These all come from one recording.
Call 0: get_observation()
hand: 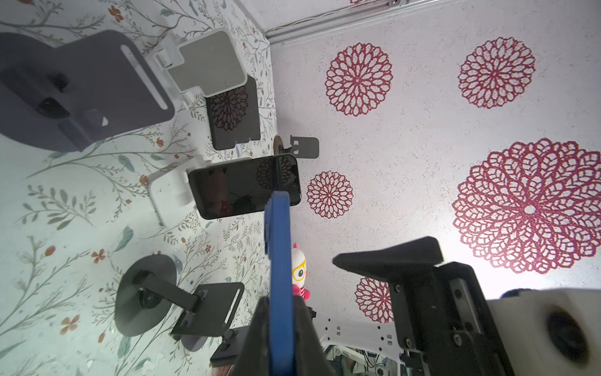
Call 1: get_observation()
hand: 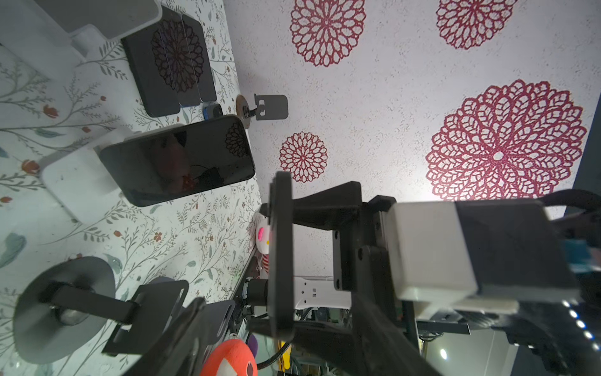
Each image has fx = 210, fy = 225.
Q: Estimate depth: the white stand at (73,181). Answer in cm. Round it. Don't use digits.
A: Nineteen centimetres.
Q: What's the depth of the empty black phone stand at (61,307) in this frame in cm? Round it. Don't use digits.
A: Eighteen centimetres.
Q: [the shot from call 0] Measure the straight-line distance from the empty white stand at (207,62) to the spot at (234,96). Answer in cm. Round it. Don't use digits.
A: Nineteen centimetres.
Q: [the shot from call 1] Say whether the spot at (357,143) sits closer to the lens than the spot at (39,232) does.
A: No.
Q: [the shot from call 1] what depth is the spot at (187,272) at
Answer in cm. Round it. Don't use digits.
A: Thirty-six centimetres.
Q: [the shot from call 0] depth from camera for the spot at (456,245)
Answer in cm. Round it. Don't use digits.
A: Seventy-six centimetres.
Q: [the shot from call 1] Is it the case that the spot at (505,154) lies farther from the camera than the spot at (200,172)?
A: Yes.
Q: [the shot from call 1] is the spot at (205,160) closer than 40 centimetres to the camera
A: Yes.
